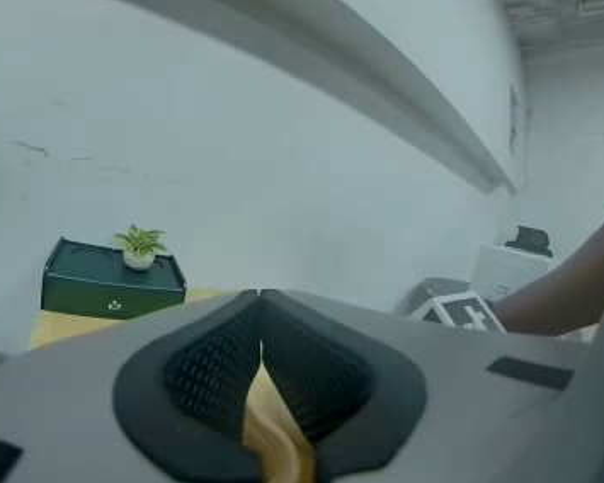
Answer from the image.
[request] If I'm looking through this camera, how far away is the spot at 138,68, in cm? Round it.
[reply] ~36 centimeters
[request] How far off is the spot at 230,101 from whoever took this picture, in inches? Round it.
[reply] ~20 inches
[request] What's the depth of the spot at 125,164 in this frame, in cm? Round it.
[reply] ~42 centimeters
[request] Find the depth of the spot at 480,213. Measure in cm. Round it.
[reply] ~199 centimeters
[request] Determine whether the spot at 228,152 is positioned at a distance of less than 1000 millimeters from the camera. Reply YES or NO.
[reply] YES
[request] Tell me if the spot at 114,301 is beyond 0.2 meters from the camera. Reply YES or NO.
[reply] YES
